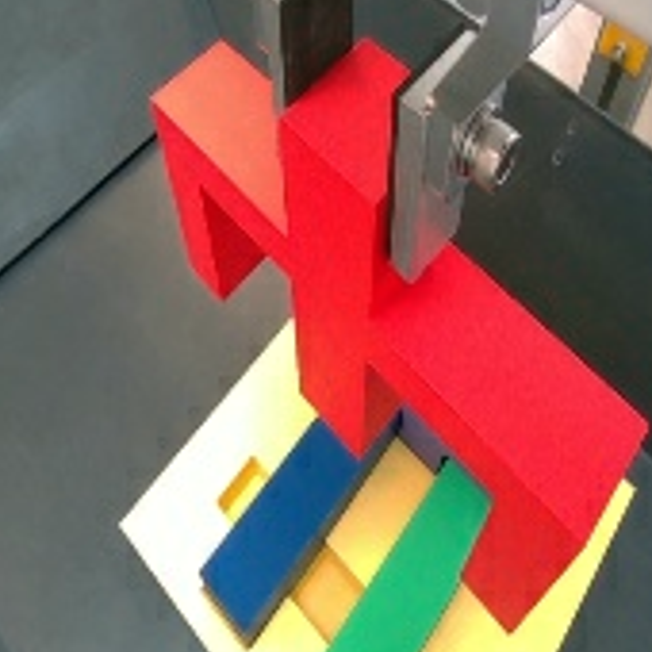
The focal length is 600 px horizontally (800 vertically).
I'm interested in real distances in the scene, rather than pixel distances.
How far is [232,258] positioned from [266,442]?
0.547ft

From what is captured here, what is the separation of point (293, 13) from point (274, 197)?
0.053m

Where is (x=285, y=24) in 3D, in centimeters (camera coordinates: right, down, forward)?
(-0.9, -5.0, 13.2)

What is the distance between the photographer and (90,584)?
40.6 cm

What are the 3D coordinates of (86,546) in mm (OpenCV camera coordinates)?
(-166, 115, 417)

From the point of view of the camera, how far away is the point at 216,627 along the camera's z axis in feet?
1.131

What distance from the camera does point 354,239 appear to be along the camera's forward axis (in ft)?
0.478

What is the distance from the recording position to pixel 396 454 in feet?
1.273

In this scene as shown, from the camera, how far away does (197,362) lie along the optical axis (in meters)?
0.474

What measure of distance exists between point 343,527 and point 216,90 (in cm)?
23.4

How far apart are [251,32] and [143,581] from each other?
0.361 m

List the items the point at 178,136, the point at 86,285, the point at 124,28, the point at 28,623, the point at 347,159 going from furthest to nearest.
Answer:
1. the point at 124,28
2. the point at 86,285
3. the point at 28,623
4. the point at 178,136
5. the point at 347,159

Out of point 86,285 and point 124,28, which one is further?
point 124,28

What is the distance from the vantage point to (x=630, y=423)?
147 millimetres

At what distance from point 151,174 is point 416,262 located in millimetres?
461

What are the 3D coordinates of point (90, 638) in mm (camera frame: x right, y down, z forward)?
(-154, 153, 392)

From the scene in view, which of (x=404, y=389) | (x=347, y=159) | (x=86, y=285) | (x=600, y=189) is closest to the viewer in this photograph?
(x=347, y=159)

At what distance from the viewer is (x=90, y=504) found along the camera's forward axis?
0.429 meters

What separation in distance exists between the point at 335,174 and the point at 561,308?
0.348m

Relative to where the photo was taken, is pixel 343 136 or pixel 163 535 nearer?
pixel 343 136

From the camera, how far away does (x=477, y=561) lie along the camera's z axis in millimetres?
189

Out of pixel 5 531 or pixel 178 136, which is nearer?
pixel 178 136

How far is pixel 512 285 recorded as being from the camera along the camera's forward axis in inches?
18.62
